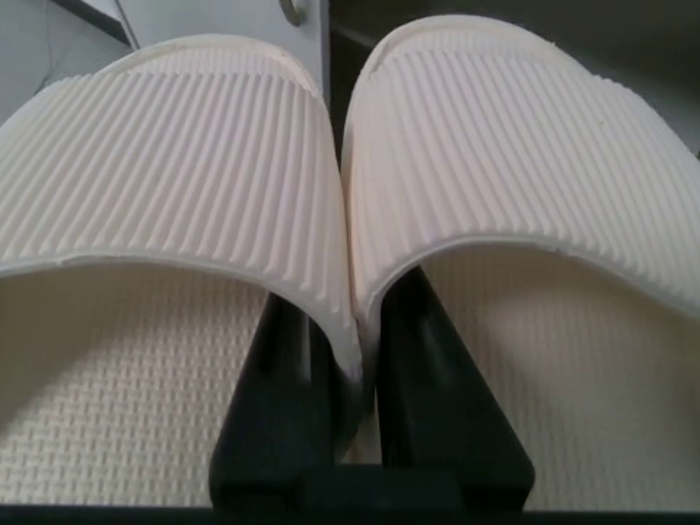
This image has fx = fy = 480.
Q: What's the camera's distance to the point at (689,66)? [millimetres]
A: about 460mm
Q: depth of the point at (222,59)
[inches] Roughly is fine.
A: about 6in
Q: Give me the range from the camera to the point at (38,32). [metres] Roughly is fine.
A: about 1.32m
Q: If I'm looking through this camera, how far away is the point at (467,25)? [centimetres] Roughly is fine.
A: about 17cm
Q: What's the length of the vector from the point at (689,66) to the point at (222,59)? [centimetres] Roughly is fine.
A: about 48cm
